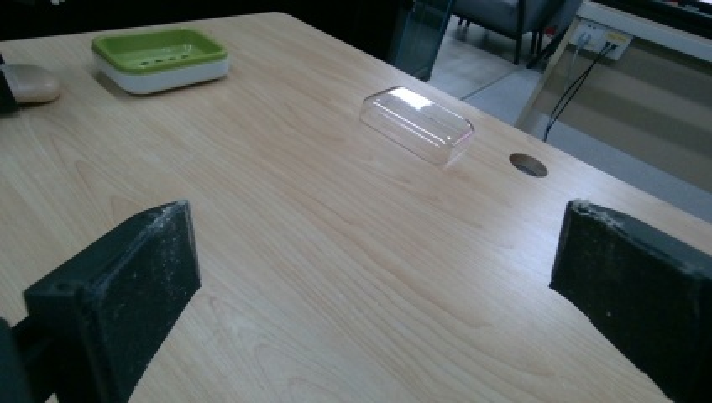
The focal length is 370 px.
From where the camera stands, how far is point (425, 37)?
1.843m

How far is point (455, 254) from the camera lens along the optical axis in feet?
1.032

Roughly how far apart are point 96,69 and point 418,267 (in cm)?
44.4

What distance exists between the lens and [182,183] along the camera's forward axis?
0.315 m

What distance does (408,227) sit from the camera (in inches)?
12.89

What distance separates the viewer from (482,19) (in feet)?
7.591

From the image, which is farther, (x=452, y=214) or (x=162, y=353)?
(x=452, y=214)

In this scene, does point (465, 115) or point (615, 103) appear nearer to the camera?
point (465, 115)

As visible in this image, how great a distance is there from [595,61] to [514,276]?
4.543ft

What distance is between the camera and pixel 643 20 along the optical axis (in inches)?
48.14

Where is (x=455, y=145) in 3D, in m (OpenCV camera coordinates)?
(0.114, -0.064, 0.416)

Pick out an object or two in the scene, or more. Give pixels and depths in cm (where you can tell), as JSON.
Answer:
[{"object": "soap", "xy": [29, 84], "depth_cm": 35.2}, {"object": "dish", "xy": [160, 54]}]

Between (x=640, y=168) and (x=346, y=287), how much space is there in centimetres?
161.5

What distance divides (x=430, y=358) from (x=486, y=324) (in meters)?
0.056

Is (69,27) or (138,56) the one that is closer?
(138,56)

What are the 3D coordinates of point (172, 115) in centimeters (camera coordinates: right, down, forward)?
(-19.7, -9.2, 39.0)

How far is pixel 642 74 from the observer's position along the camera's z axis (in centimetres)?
127.9

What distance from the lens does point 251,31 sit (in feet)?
2.050
